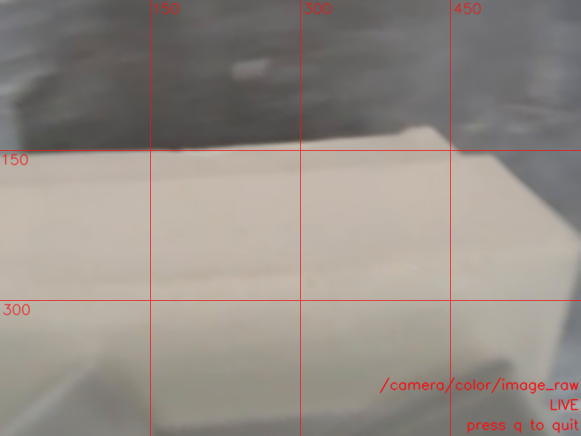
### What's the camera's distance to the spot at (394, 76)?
0.094 meters

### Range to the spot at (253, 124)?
0.093 meters

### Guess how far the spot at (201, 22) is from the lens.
0.083 meters

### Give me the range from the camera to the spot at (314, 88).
0.092 meters

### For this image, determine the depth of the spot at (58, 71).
0.082 meters

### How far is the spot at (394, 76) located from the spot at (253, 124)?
0.026 meters

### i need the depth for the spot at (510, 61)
0.097 meters

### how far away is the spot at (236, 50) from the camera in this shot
0.086 meters

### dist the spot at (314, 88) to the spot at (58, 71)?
0.043 meters

